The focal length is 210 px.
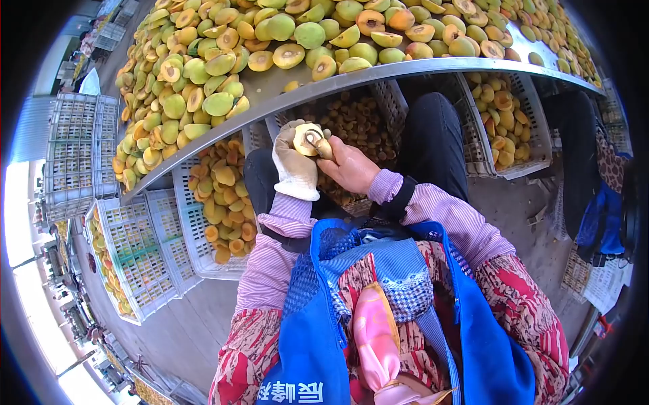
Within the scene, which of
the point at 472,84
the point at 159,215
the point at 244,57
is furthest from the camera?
the point at 159,215

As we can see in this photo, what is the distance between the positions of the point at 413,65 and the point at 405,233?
0.291m

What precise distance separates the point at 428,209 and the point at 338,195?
1.667 feet

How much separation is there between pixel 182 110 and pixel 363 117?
588 millimetres

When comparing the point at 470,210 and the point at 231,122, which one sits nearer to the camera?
the point at 470,210

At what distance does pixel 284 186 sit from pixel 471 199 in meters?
0.770

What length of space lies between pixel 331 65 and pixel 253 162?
222 millimetres

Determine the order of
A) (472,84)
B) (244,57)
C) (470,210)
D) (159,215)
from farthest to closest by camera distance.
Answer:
(159,215) > (472,84) > (244,57) > (470,210)

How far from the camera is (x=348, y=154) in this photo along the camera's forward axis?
299 mm

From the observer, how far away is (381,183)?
0.903 ft

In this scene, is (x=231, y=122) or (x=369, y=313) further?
(x=231, y=122)

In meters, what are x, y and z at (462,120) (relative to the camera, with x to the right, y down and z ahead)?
(0.444, -0.285, 0.505)

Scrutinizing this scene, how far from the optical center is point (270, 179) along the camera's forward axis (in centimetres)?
33.4

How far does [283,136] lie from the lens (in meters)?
0.308

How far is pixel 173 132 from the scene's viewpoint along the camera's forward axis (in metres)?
0.382

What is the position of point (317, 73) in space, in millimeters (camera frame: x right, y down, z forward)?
(-9, -251, 323)

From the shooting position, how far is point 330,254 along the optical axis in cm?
32.6

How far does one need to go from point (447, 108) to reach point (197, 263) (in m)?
0.882

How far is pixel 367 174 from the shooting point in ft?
0.934

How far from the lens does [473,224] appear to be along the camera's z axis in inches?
9.27

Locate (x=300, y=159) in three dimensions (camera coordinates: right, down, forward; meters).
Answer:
(-0.034, -0.078, 0.319)

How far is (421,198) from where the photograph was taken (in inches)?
10.13

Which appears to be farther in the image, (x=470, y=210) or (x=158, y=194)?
(x=158, y=194)
